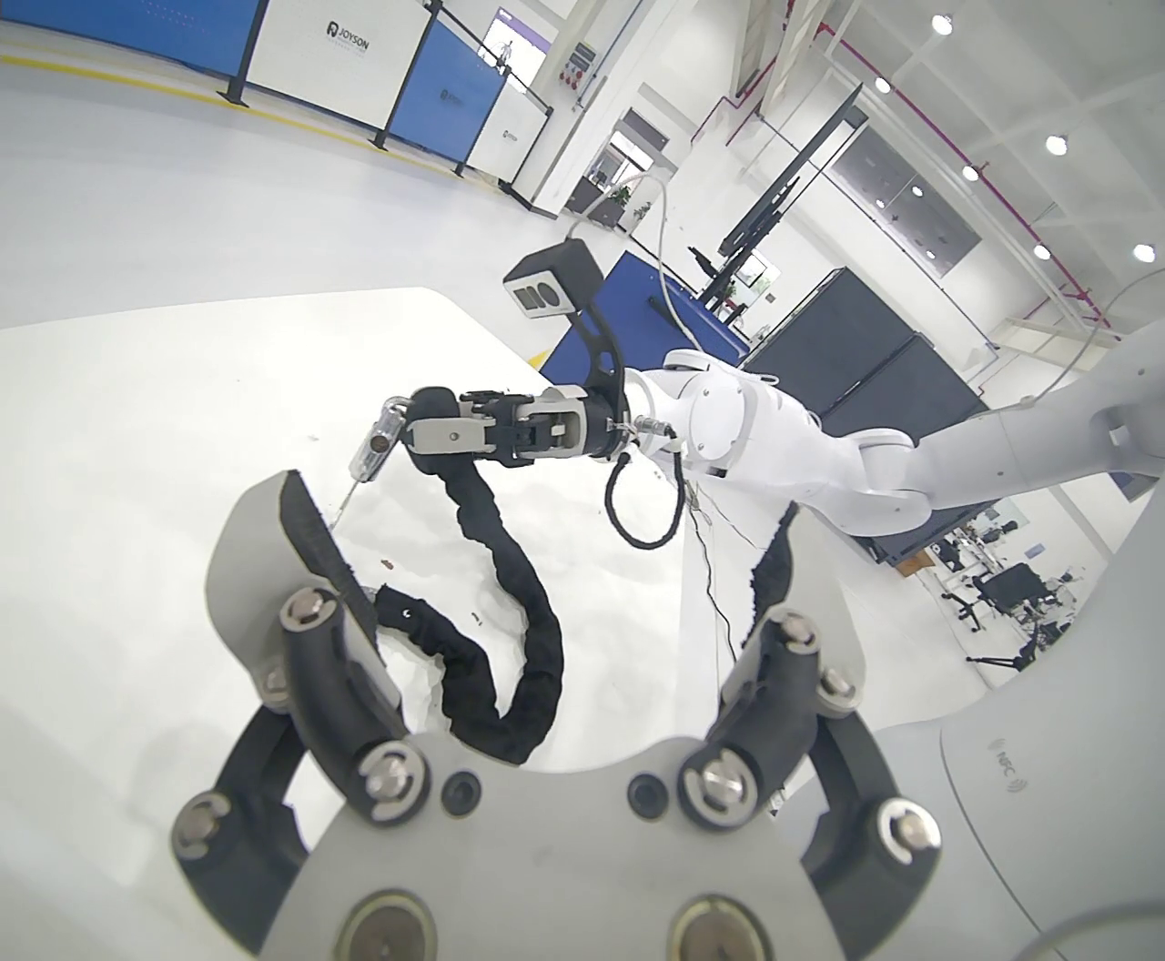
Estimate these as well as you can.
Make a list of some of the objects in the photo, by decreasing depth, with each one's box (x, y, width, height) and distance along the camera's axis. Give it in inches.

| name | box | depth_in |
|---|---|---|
| black office chair | [932, 538, 32, 34] | 184.0 |
| white partition panel | [467, 82, 78, 100] | 175.0 |
| blue partition panel | [389, 22, 114, 140] | 146.7 |
| dark gray cabinet | [742, 268, 245, 296] | 124.1 |
| white partition panel | [248, 0, 182, 127] | 112.0 |
| blue partition panel | [541, 252, 207, 132] | 45.7 |

